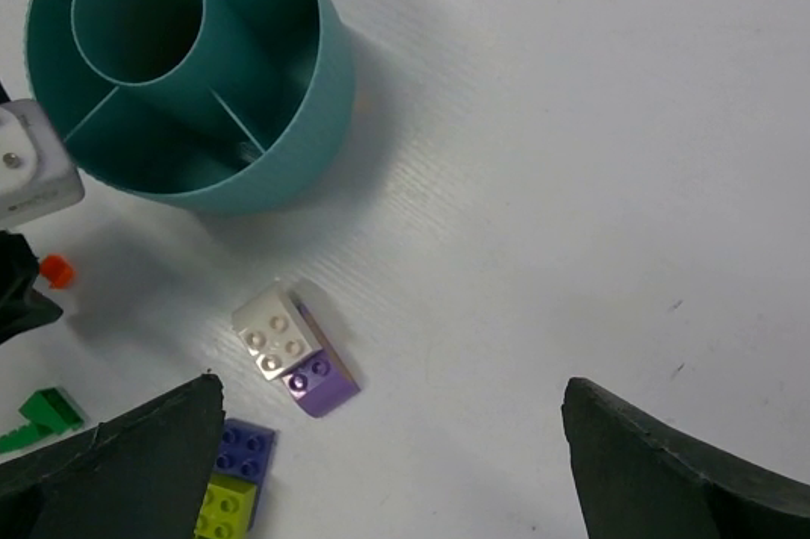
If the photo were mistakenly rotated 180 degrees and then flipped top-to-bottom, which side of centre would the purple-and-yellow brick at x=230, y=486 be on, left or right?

right

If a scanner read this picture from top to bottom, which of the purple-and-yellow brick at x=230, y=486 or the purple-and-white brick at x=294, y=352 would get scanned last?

the purple-and-yellow brick

